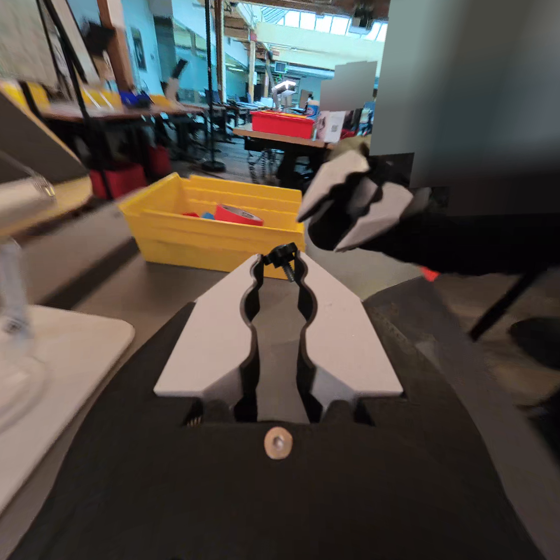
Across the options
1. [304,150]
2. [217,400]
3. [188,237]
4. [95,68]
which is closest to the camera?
[217,400]

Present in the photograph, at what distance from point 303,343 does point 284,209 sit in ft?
1.625

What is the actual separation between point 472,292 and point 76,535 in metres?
2.293

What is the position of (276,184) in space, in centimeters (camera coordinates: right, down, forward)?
(-5.0, -130.8, 322.6)

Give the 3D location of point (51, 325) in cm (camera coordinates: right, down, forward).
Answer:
(-28.1, 5.5, 28.9)

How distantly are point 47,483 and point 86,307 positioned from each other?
0.203m

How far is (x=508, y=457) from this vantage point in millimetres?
231

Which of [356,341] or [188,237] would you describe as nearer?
[356,341]

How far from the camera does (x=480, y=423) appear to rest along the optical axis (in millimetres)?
255

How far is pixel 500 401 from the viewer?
0.278 meters

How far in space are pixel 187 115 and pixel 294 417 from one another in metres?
4.099

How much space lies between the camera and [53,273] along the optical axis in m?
0.368

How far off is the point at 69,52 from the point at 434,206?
1.448 m

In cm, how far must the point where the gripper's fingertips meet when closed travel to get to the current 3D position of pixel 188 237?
26.9

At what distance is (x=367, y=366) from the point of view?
69 millimetres

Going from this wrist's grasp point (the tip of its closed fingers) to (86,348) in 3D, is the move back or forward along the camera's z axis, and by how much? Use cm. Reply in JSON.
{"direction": "forward", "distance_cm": 11.9}

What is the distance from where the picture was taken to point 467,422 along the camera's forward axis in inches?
2.22

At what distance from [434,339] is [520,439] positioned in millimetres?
131

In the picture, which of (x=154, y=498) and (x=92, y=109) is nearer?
(x=154, y=498)

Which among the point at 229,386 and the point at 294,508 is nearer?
the point at 294,508

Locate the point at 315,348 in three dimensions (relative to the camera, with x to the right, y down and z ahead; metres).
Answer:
(0.011, 0.022, 0.075)

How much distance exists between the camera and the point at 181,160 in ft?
12.575

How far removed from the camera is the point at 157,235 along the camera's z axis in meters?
0.375

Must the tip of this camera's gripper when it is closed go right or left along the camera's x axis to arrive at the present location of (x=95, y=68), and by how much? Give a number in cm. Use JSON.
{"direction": "left", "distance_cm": 89.1}

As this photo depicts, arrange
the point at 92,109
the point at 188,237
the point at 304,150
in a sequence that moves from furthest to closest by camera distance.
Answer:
1. the point at 92,109
2. the point at 304,150
3. the point at 188,237

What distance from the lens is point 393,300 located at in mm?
410

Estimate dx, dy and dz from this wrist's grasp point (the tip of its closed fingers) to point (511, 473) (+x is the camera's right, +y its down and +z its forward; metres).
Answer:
(0.217, 0.196, 0.068)
